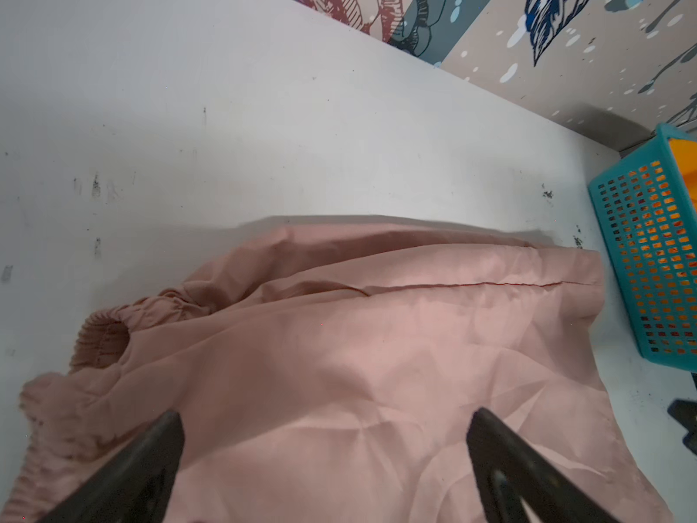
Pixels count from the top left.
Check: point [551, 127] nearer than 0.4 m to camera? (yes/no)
no
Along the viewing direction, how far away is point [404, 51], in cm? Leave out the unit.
37.9
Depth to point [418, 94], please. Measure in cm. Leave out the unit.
35.7
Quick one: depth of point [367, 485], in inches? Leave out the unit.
7.2
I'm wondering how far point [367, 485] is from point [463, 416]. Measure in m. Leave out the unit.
0.107
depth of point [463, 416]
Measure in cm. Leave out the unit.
25.2
